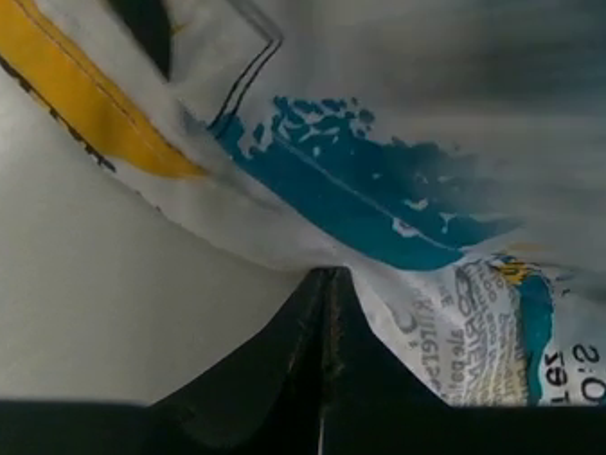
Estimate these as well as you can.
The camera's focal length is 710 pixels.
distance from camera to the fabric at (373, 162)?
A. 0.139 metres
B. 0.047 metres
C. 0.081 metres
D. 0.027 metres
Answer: A. 0.139 metres
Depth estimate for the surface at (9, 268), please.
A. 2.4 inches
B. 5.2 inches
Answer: B. 5.2 inches
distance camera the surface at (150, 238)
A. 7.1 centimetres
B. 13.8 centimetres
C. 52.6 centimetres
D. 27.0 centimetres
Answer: B. 13.8 centimetres
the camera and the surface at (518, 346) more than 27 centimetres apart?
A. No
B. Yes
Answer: A. No
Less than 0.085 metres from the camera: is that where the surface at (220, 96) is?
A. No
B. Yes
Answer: A. No
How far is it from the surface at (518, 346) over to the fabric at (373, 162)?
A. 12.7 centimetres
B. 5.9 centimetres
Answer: B. 5.9 centimetres
